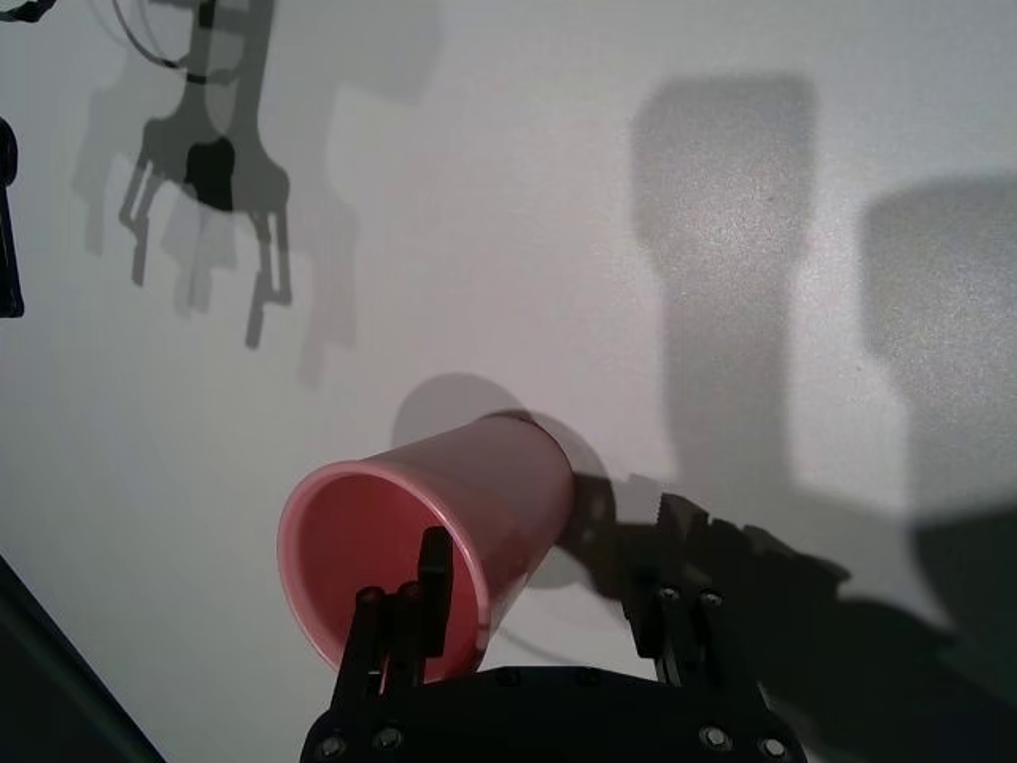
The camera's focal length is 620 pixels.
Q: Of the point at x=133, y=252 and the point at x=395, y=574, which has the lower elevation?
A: The point at x=133, y=252
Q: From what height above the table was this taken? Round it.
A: About 20 cm
